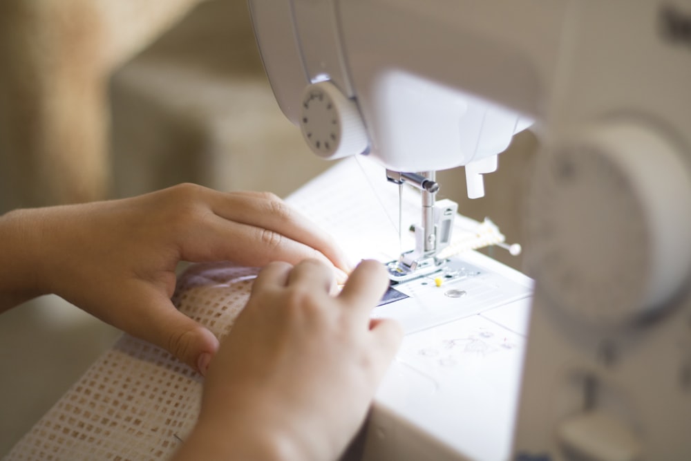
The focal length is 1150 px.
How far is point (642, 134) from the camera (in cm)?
28.6
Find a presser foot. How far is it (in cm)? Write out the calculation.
Pixel: (414, 269)
Endpoints: (388, 273), (448, 262)
Size in pixels = √((448 − 388)² + (273 − 262)²) = 61 px
True size ≈ 2.3 cm
Distance = focal length × true size / size in pixels = 1150 × 2.3 / 61 = 43.4 cm
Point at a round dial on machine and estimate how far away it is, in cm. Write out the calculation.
Pixel: (332, 122)
Endpoints: (309, 85), (351, 155)
Size in pixels = √((351 − 309)² + (155 − 85)²) = 82 px
True size ≈ 2.8 cm
Distance = focal length × true size / size in pixels = 1150 × 2.8 / 82 = 39.3 cm
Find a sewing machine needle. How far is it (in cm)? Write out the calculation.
Pixel: (400, 218)
Endpoints: (400, 253), (401, 182)
Size in pixels = √((401 − 400)² + (253 − 182)²) = 71 px
True size ≈ 2.7 cm
Distance = focal length × true size / size in pixels = 1150 × 2.7 / 71 = 43.7 cm
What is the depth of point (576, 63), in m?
0.300
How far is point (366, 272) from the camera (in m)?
0.362
